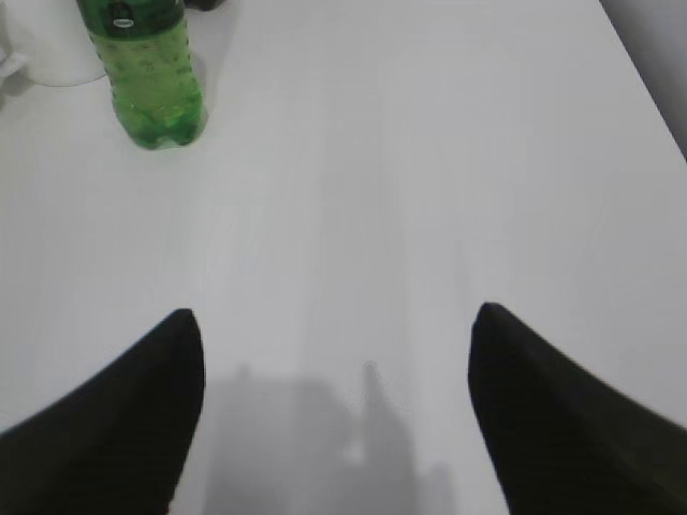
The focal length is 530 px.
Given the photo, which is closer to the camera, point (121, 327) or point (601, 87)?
point (121, 327)

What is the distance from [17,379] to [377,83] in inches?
11.15

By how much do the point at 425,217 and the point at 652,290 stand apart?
131 millimetres

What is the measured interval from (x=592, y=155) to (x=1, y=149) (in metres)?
0.374

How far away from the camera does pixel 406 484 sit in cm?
23.1

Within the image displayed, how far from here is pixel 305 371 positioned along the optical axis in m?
0.257

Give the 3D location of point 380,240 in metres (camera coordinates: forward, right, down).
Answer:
(0.302, 0.020, 0.002)

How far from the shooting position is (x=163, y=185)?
315 mm

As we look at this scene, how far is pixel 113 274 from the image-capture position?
0.279 metres

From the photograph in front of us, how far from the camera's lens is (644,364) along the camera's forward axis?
0.271 m

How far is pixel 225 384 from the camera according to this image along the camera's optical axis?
25.1 cm

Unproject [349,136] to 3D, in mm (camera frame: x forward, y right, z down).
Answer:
(348, 2, -67)

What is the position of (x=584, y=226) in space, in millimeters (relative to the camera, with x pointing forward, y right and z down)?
(316, 142, -7)

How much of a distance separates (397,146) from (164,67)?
0.486 feet

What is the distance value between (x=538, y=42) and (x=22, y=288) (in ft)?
1.295

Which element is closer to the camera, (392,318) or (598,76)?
(392,318)

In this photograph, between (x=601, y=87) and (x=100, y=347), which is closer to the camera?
(x=100, y=347)

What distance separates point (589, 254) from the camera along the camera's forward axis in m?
0.306

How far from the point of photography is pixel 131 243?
291 millimetres

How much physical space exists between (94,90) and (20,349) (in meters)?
0.185

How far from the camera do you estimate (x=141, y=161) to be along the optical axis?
0.325 meters
